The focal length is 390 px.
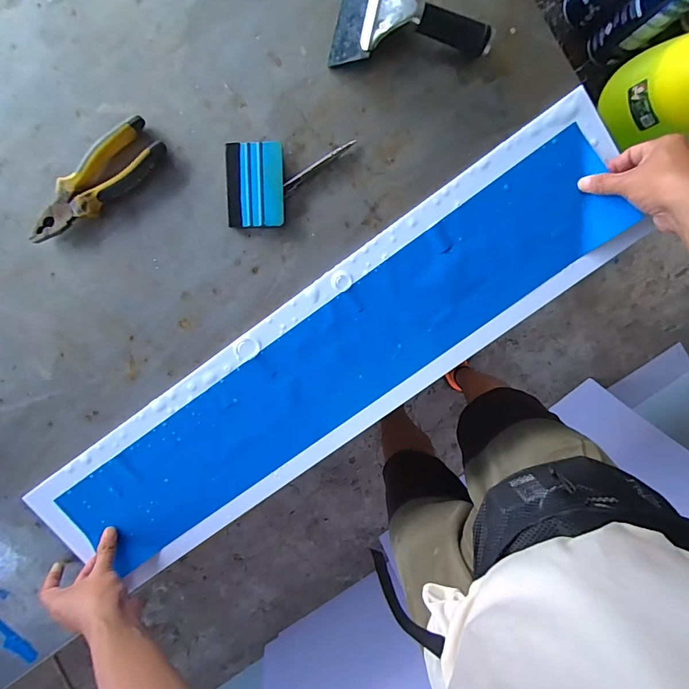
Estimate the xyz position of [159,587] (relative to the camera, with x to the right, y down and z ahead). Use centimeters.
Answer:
(-64.4, 84.9, 137.1)

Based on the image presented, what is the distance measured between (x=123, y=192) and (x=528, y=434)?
25.84 inches

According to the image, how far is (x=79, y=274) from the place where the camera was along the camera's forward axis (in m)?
0.501

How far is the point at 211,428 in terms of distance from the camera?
53.7 centimetres

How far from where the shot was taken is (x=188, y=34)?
455 mm

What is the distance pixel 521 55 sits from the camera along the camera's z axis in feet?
1.540

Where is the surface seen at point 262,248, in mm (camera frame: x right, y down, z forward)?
(-104, -121, 499)

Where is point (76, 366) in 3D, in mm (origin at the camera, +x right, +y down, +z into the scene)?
(-355, 28, 519)

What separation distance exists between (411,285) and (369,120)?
20.7 centimetres

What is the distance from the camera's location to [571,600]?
290 millimetres

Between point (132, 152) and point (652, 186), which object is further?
point (132, 152)

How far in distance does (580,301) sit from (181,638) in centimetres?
182.0

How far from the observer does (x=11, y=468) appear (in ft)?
1.764

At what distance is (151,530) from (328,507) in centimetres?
89.3

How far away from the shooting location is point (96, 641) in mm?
424

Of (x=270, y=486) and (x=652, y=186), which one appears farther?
(x=270, y=486)

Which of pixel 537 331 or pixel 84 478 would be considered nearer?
pixel 84 478

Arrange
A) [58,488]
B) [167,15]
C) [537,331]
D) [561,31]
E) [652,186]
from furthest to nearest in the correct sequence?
1. [537,331]
2. [561,31]
3. [58,488]
4. [167,15]
5. [652,186]

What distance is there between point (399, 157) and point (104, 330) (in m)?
0.436

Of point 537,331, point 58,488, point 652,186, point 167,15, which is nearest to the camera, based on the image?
point 652,186

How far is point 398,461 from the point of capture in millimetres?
798

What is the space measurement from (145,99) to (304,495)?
1.205m

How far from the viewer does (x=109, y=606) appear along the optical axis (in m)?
0.452
